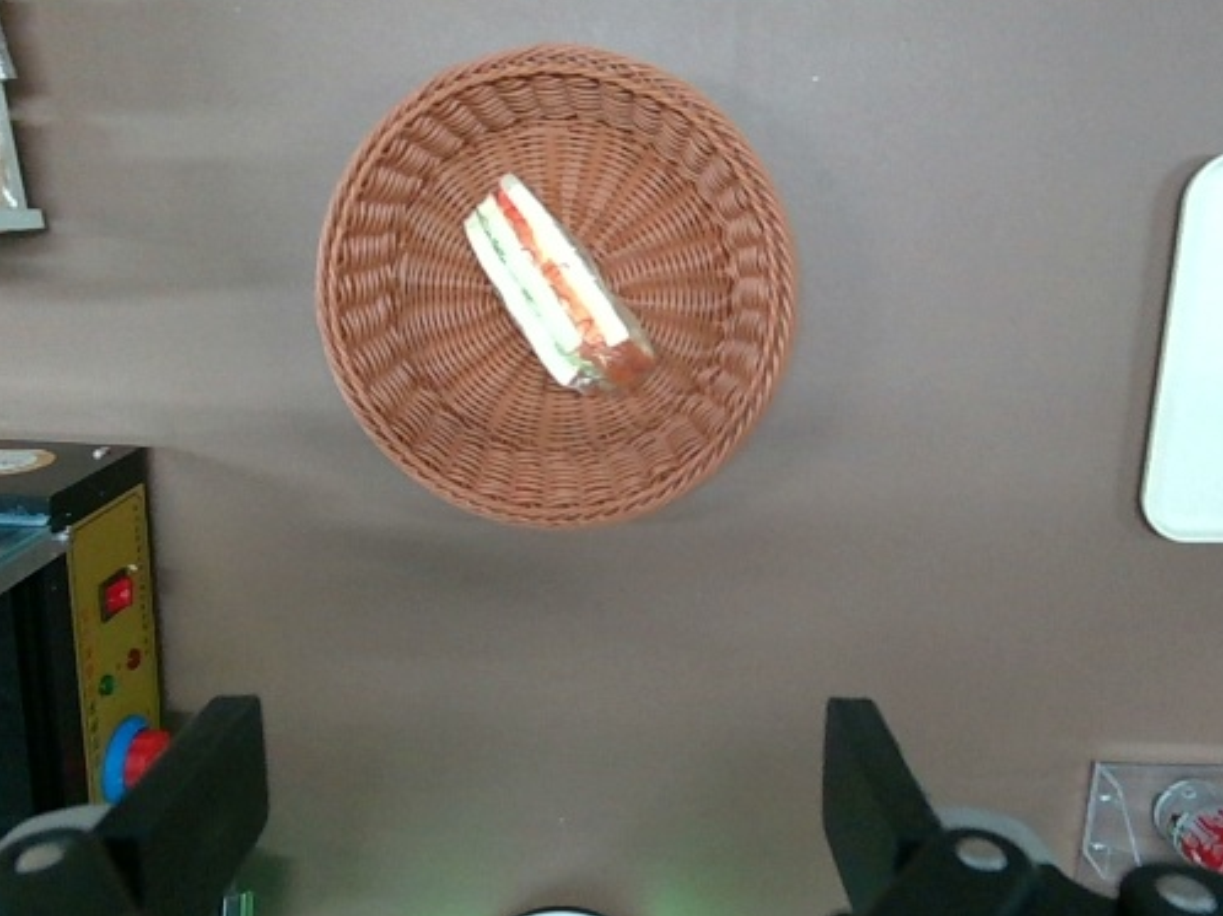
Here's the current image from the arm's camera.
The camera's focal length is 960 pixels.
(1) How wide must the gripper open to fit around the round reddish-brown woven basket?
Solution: 29.2 centimeters
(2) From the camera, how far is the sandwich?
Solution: 54.0 centimeters
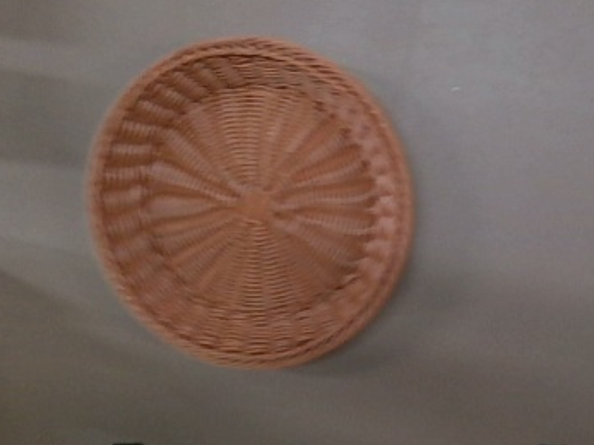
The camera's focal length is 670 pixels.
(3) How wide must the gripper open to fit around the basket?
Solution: 29.0 centimeters
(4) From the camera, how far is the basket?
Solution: 62.5 centimeters
